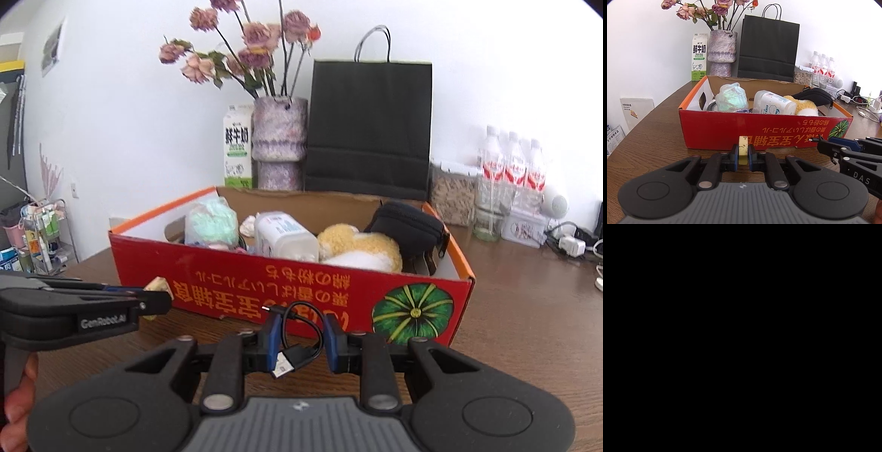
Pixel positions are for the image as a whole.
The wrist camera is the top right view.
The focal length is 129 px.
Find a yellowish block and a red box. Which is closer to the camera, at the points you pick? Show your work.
Yellowish block: pixel (743, 148), depth ≈ 13.0 cm
Red box: pixel (762, 132), depth ≈ 18.4 cm
Comparison: 13.0 < 18.4
Answer: yellowish block
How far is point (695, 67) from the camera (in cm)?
54.2
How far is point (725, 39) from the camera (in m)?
0.470
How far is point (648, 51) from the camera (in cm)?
56.5
